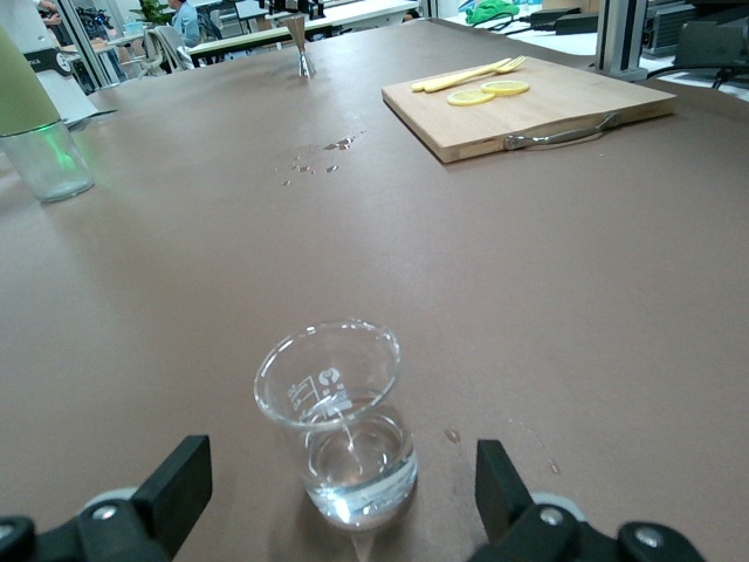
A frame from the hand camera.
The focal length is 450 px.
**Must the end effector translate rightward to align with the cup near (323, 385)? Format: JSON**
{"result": false}

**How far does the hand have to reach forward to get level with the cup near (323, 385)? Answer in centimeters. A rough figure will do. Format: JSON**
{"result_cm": 4}

